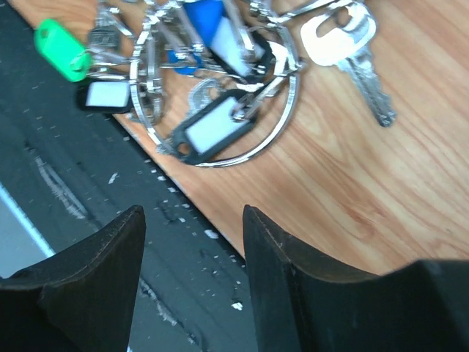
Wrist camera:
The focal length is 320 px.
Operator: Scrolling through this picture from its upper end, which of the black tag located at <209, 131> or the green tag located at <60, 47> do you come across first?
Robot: The green tag.
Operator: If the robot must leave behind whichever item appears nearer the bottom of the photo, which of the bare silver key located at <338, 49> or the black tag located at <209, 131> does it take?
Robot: The bare silver key.
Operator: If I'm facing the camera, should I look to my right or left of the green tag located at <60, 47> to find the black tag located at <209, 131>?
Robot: Left.
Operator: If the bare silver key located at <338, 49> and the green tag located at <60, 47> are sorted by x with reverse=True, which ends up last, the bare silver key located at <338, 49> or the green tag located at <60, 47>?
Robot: The green tag.
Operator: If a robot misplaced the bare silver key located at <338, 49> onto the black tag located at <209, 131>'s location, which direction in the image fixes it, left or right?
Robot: Right.
